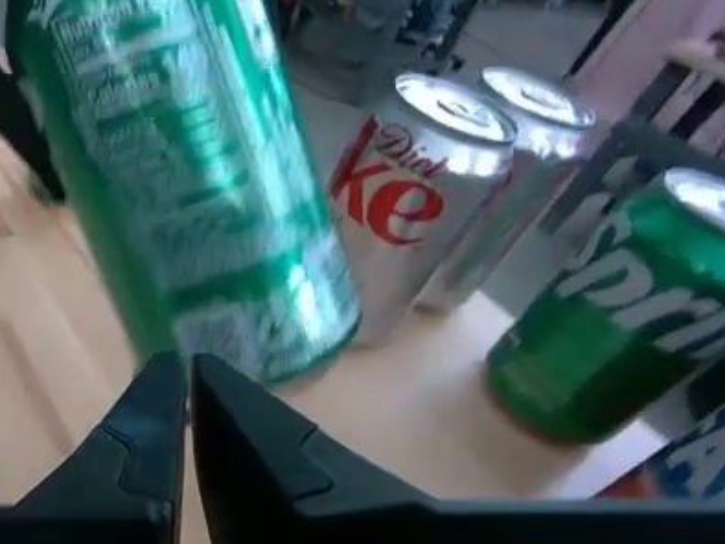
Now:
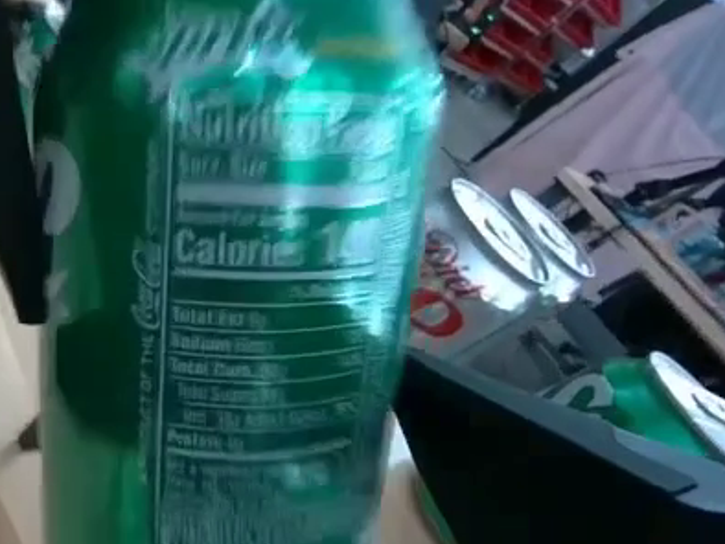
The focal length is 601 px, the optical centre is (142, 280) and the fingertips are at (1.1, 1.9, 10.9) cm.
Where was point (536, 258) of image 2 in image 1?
[507, 121]
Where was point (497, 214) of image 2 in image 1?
[455, 94]
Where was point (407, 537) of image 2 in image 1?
[475, 416]
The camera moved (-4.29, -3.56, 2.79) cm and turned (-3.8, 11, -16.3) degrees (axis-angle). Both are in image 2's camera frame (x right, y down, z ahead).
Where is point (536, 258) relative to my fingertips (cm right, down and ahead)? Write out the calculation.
In image 1: (507, 121)
Lens distortion: small
Corrected for the turn = (507, 121) rotated by (3.8, -11, 16.3) degrees = (400, 181)
Shift in x = 400 − 536 = -136 px
Pixels from centre = 400 − 142 = 258 px
Depth = (focal length × move right − pixels from centre × move ahead) / shift = (601 × (-4.29) − 258 × 2.79) / (-136) = (-2578.29 − 719.82) / (-136) = -3298.11 / (-136) = 24.3 cm
Right of the camera ≈ 16.1 cm
Down from the camera ≈ -0.9 cm
From the fingertips = (right, down, depth) − fingertips = (16.1, -0.9, 24.3) − (1.1, 1.9, 10.9) = (15.0, -2.8, 13.4) cm
If I closed now, would that point be between the fingertips? no
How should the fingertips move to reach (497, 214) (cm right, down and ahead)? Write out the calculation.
In image 1: (455, 94)
Lens distortion: small
Corrected for the turn = (455, 94) rotated by (3.8, -11, 16.3) degrees = (366, 142)
Shift in x = 366 − 497 = -131 px
Pixels from centre = 366 − 142 = 224 px
Depth = (focal length × move right − pixels from centre × move ahead) / shift = (601 × (-4.29) − 224 × 2.79) / (-131) = (-2578.29 − 624.96) / (-131) = -3203.25 / (-131) = 24.5 cm
Right of the camera ≈ 14.7 cm
Down from the camera ≈ -2.7 cm
From the fingertips = (right, down, depth) − fingertips = (14.7, -2.7, 24.5) − (1.1, 1.9, 10.9) = (13.6, -4.6, 13.6) cm
If I closed now, would that point be between the fingertips? no
